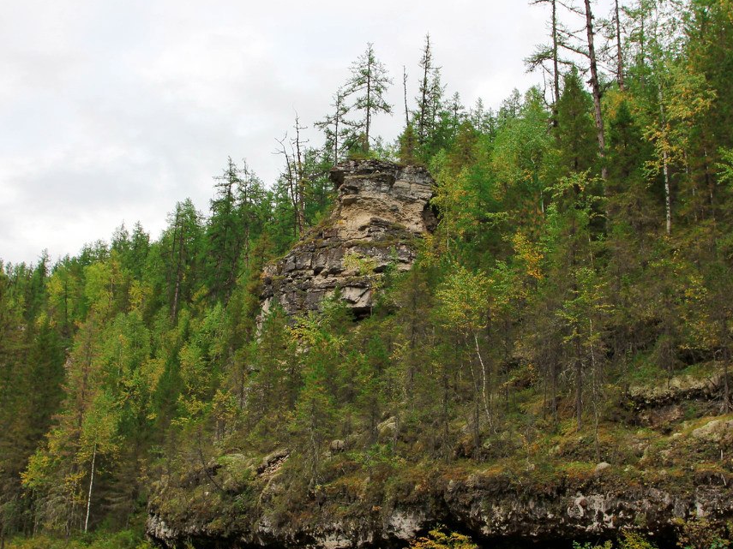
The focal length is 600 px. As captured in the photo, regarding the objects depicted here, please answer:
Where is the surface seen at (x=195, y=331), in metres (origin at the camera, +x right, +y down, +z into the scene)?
(-15.82, 5.28, 54.46)

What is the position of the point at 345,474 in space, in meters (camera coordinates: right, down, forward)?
(-0.93, 8.34, 25.01)

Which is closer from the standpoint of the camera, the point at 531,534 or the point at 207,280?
the point at 531,534

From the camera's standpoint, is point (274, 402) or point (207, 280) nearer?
point (274, 402)

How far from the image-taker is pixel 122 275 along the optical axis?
74.1m

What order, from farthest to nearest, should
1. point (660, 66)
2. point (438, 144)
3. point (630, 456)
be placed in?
point (438, 144), point (660, 66), point (630, 456)

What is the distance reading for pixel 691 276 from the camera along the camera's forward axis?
21.2 m

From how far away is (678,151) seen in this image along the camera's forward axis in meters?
28.6

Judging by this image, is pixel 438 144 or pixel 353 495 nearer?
pixel 353 495

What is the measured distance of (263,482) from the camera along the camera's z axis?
27841 mm

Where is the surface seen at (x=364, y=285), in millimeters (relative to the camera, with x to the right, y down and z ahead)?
(-182, 765, 41449)

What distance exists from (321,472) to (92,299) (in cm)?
5940

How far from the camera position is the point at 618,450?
18.6 metres

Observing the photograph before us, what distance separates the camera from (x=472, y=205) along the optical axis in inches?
1533

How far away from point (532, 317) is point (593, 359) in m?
4.12

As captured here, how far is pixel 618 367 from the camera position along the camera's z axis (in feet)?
73.8

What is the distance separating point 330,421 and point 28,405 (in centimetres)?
2478

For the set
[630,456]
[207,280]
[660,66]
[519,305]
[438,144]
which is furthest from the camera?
[207,280]

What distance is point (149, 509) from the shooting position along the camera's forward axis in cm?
3255

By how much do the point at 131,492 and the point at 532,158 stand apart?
32.5m

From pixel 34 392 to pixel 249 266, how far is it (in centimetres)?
2138

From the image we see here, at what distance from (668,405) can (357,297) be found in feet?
79.3

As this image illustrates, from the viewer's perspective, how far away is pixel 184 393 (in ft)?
135
